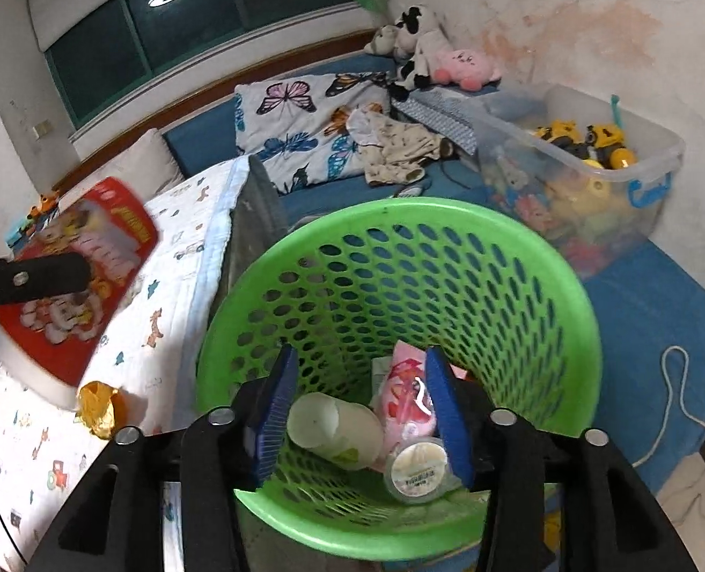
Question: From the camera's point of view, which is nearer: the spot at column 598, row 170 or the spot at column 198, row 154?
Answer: The spot at column 598, row 170

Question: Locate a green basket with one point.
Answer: column 493, row 235

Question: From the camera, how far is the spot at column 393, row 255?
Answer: 31.7 centimetres

